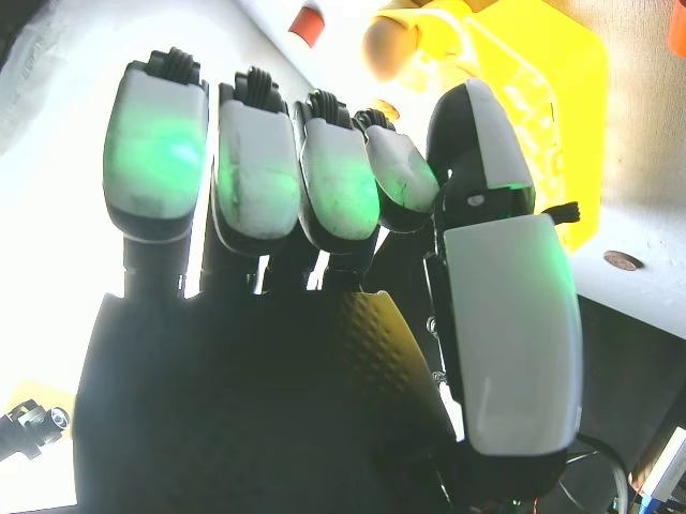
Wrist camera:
If I'm looking through this camera, how far away is the spot at (509, 32)? Give it in cm. Format: JSON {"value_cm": 20.8}
What's the camera depth reading for the spot at (48, 272)? Give it in cm. Format: JSON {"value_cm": 38.4}
Can you estimate how far the spot at (149, 29) is from the spot at (84, 262)? Give it in cm. Format: JSON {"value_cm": 29.0}
Please verify whether the lens is less than 70 centimetres from the spot at (339, 35). Format: JSON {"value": true}
Quick one: depth of the spot at (149, 29)? Give it in cm. Format: JSON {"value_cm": 38.7}
Can you measure the spot at (98, 119) to the spot at (48, 272)? Give it in cm. Format: JSON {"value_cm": 18.8}
How far are the spot at (509, 32) and the spot at (1, 268) from each other? Give it in cm. Format: JSON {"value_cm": 53.5}
